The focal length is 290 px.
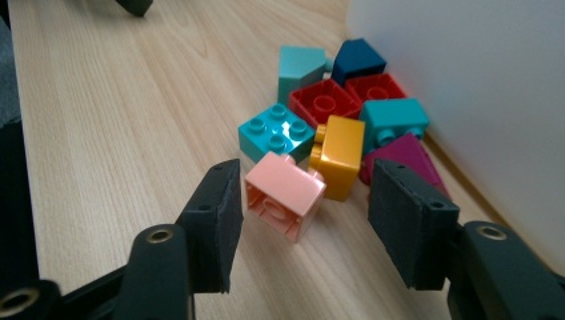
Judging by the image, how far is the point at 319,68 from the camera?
17.9 centimetres

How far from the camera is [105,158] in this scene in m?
0.166

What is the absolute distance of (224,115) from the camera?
190 mm

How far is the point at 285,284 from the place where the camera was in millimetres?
132

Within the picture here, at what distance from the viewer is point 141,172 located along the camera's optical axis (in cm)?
16.2

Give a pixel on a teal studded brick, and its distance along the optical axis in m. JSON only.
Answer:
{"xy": [277, 134], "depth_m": 0.154}

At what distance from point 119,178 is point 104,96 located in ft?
0.229

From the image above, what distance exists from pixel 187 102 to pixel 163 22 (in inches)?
4.14

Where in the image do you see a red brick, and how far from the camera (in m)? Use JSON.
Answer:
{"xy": [325, 102], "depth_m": 0.175}

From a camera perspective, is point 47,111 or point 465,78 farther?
point 47,111

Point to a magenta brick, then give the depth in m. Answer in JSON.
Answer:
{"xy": [403, 155], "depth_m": 0.146}

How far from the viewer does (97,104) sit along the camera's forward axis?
19.0 centimetres

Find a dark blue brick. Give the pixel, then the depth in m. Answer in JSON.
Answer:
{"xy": [359, 60], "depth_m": 0.183}

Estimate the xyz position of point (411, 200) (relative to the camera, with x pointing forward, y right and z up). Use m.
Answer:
(0.075, 0.033, -0.011)

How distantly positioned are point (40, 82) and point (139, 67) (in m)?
0.065

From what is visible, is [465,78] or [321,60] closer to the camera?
[465,78]

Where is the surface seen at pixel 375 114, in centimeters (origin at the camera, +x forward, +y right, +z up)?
(15.6, 5.0, 2.5)

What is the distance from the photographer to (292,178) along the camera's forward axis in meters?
0.130

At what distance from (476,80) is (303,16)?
17.9 centimetres

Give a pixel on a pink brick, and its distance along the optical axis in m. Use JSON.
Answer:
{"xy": [285, 195], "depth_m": 0.125}

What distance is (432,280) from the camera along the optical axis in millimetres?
73

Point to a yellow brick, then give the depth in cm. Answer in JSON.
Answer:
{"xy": [339, 155], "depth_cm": 13.7}

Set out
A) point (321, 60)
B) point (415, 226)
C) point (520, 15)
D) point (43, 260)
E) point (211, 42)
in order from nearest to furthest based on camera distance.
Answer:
point (415, 226)
point (520, 15)
point (43, 260)
point (321, 60)
point (211, 42)
